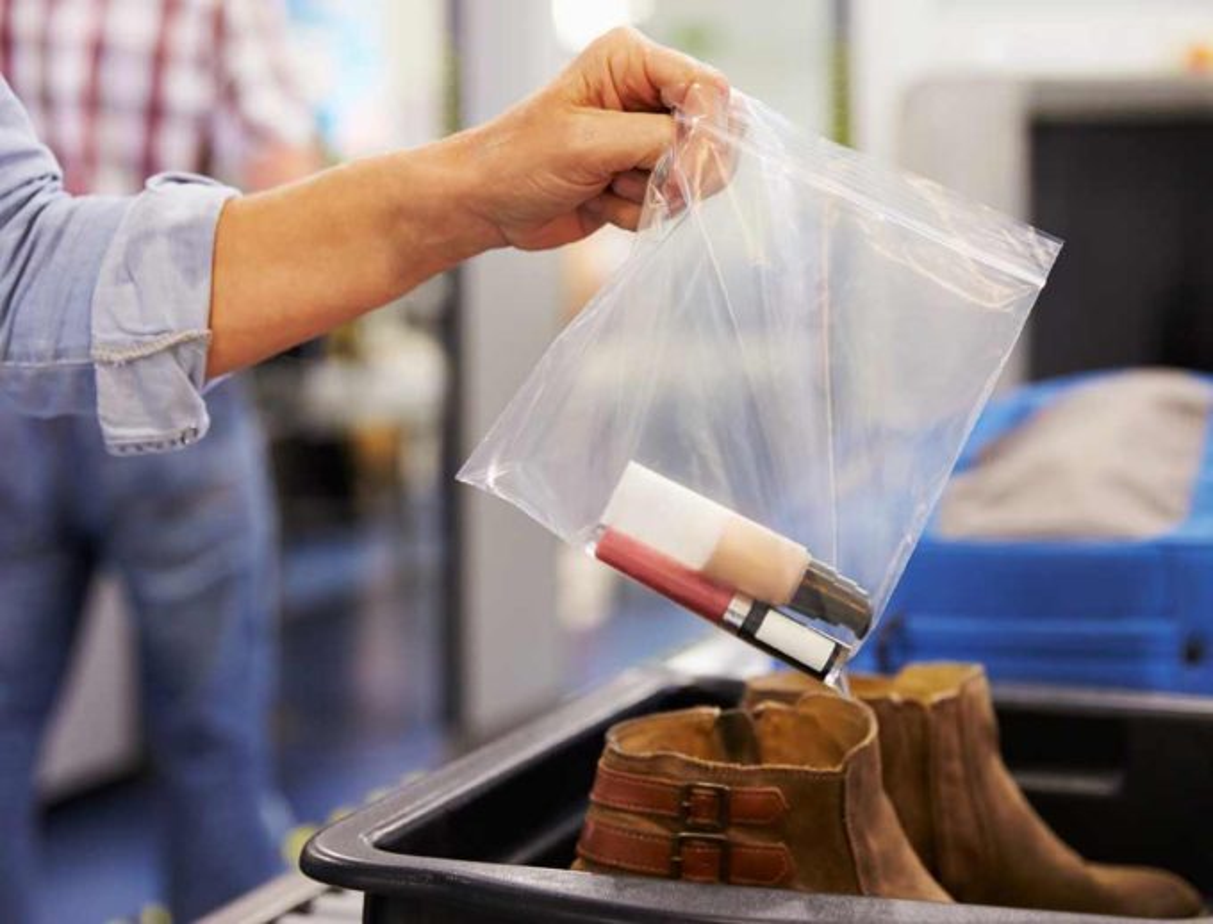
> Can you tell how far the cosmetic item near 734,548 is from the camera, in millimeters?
995 millimeters
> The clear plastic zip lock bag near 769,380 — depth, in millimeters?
1090 millimeters
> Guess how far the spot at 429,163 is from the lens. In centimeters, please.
113.4 centimeters
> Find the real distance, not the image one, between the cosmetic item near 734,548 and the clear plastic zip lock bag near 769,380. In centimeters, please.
11.9 centimeters
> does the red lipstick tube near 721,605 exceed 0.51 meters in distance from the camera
yep
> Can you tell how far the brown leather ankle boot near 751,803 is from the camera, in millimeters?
1014 millimeters
